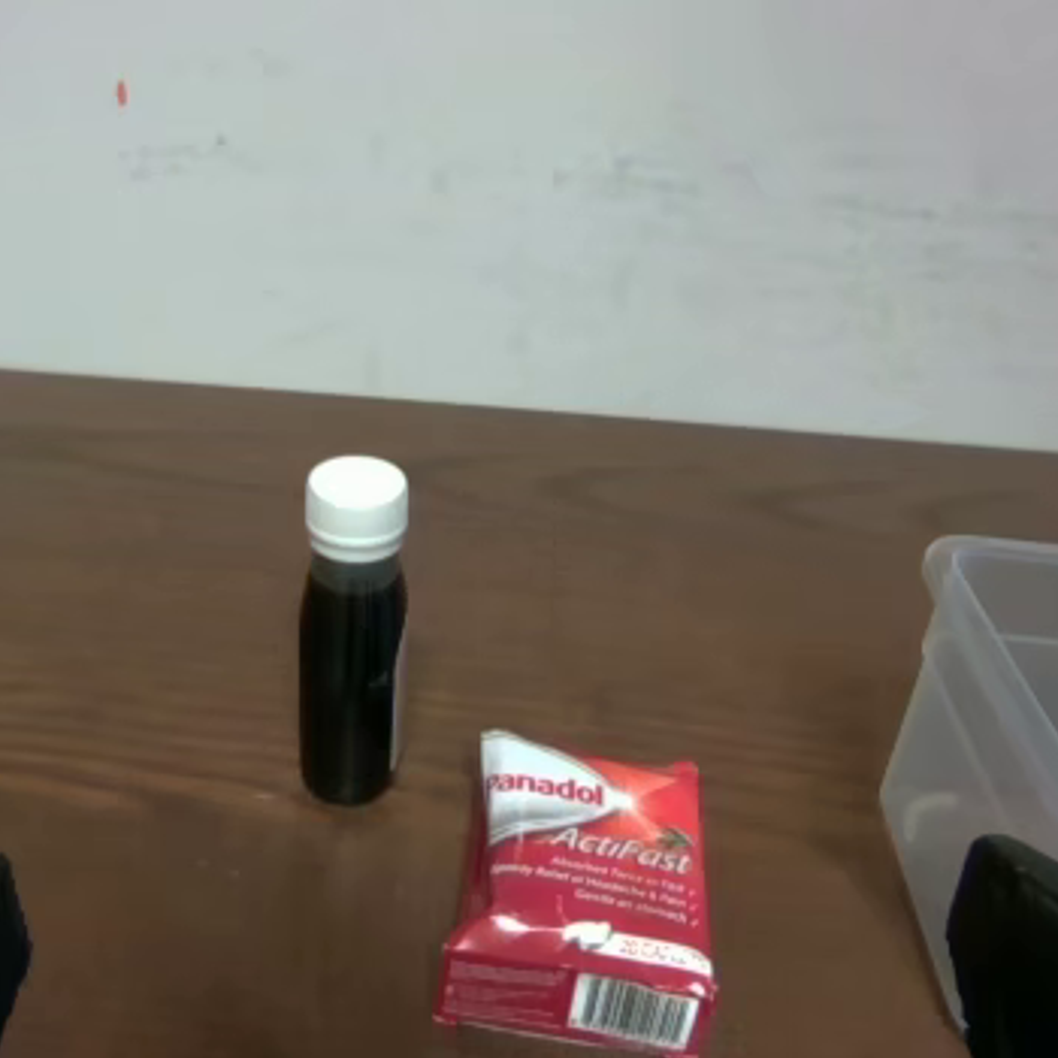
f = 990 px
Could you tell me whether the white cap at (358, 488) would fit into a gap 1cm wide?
nope
